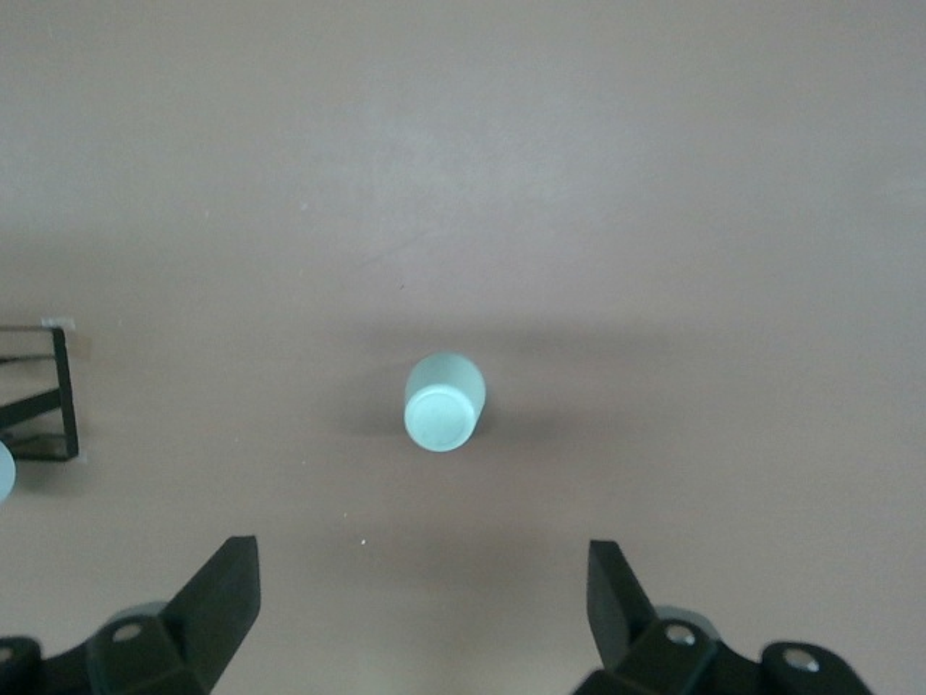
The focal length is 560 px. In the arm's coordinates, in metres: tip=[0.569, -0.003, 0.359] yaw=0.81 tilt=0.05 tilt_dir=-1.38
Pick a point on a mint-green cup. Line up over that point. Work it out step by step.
Mint-green cup: pixel (444, 387)
Spot straight below the gripper: (462, 353)
Gap right in the image ≈ -0.012 m
Gap up in the image ≈ -0.014 m
Image right, in the arm's axes = (cos(yaw), sin(yaw)) = (cos(0.81), sin(0.81)) = (0.689, 0.724)
Image up, in the arm's axes = (-sin(yaw), cos(yaw)) = (-0.724, 0.689)
Move = gap right * image right + gap up * image up = -0.012 * (0.689, 0.724) + (-0.014) * (-0.724, 0.689) = (0.002, -0.018) m
Target = tip + move = (0.569, -0.003) + (0.002, -0.018) = (0.571, -0.021) m
Distance to move = sqrt(0.002^2 + (-0.018)^2) = 0.018 m
Already lined up (within 0.02 m)? 0.018 < 0.02, so yes
